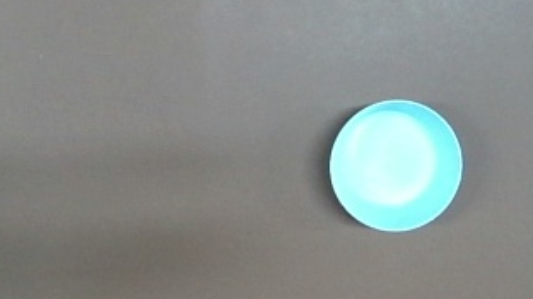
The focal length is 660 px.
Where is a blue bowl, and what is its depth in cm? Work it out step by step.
Location: (397, 156)
Opposite edges: (330, 166), (462, 166)
Size in the image = 462 - 330 = 132 px
Actual size ≈ 12.1 cm
Depth = focal length × actual size / size in the image = 660 × 12.1 / 132 = 60.5 cm
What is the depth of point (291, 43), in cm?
63.0
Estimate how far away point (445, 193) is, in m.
0.62
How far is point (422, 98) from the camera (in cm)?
63.6
